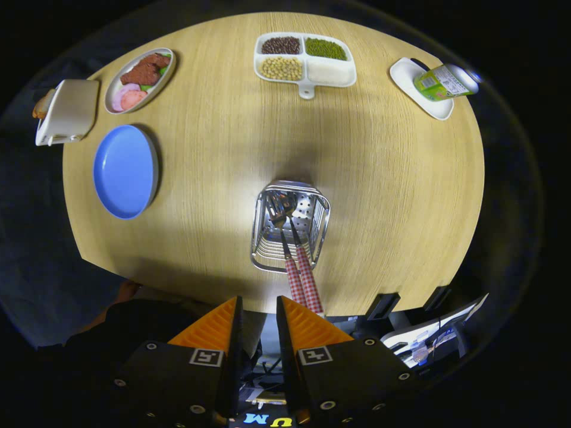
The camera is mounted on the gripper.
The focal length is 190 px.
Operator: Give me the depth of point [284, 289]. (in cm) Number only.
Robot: 34.9
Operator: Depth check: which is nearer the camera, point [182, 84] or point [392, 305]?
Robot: point [182, 84]
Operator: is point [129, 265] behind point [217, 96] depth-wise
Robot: yes
